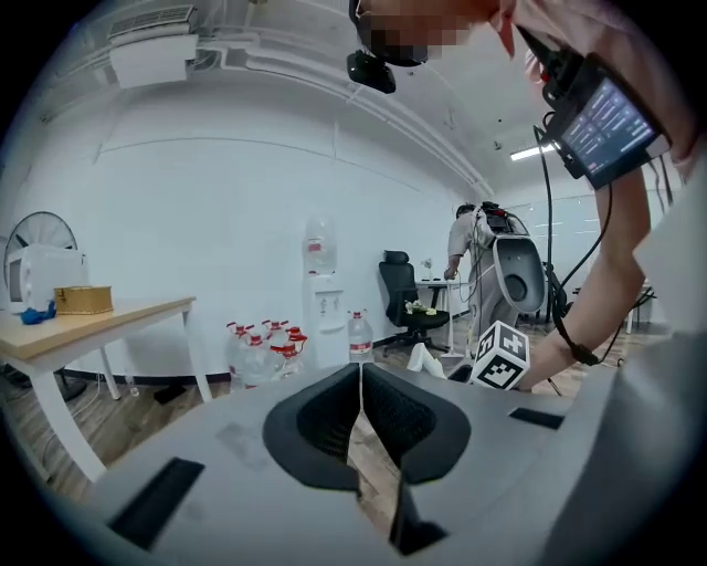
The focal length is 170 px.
What is the distance between the camera and the surface at (211, 349)? 1.05 meters.
Determine whether the surface at (420, 216) is positioned at a distance of less than 4 meters from the camera. Write 1 for yes and 0 for no. 1
Could you check if the surface at (442, 201) is closer to the camera than 3.4 meters? Write 1 for yes and 0 for no. 1
What distance separates the surface at (424, 260) from the camera? 2.30 meters.
What distance is the surface at (340, 305) from the camera at? 1.35 meters.
I need the depth offset of the surface at (449, 228) relative to the surface at (306, 169), please. 1.35 meters.
